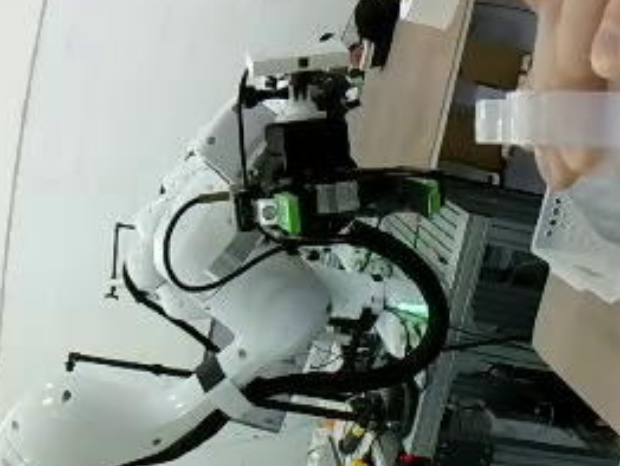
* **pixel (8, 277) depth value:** 505 cm.
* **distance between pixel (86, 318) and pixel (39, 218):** 68 cm.
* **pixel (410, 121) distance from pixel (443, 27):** 29 cm.
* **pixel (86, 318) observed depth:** 515 cm.
